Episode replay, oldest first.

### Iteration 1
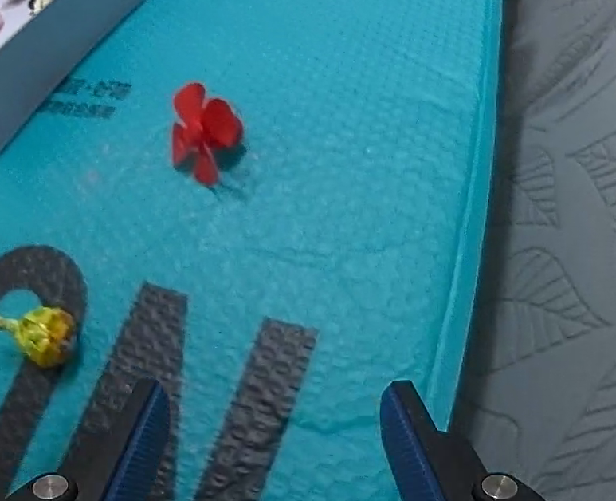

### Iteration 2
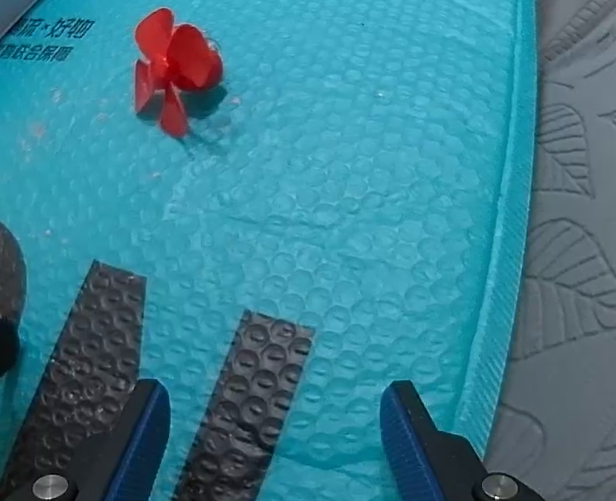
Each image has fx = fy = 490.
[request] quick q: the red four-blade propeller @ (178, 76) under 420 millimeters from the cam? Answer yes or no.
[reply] yes
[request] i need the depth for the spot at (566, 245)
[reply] 274 millimeters
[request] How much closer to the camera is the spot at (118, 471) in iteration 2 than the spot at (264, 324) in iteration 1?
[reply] 127 millimeters
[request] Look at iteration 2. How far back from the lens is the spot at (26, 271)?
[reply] 168 millimeters
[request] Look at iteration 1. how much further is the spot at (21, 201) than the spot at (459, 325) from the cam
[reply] 57 millimeters
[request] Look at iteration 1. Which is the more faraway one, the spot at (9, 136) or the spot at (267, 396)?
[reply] the spot at (9, 136)
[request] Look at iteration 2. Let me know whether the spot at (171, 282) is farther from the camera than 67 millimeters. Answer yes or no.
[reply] yes
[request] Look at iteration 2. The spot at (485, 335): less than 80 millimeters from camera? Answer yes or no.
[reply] no
